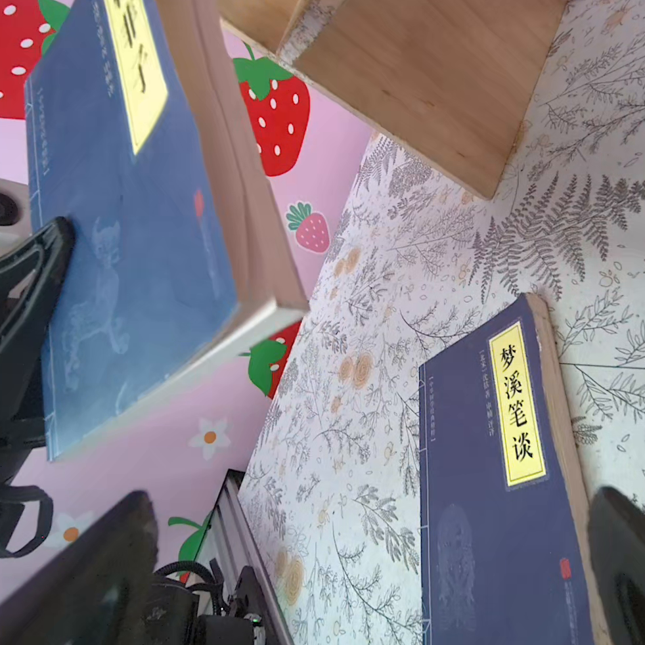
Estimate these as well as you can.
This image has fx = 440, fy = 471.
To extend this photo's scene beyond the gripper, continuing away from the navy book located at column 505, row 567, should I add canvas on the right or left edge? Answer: left
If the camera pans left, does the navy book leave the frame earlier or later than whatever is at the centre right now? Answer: earlier
